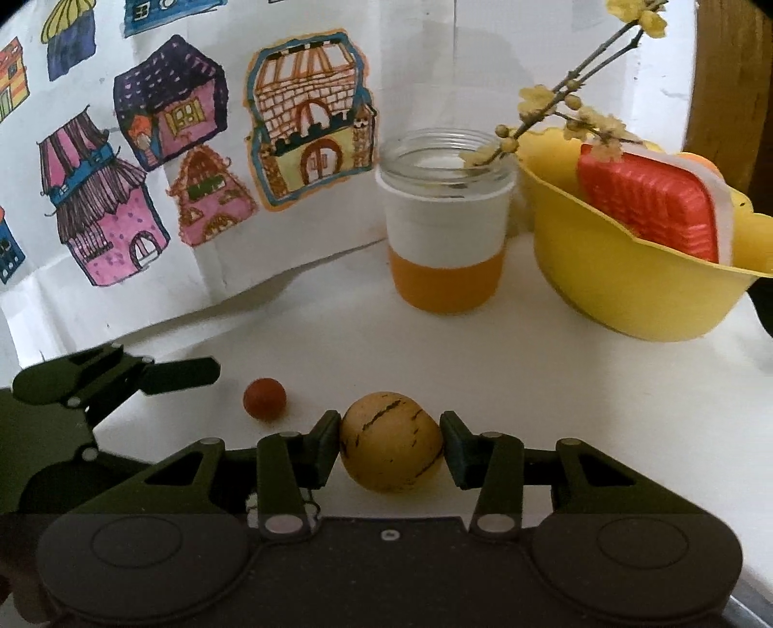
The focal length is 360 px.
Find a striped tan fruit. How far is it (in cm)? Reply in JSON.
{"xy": [390, 441], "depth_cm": 12.5}
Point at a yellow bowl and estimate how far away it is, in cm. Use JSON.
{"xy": [648, 291], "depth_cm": 16.0}
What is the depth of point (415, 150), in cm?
20.1
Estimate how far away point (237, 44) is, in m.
0.13
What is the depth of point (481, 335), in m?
0.23
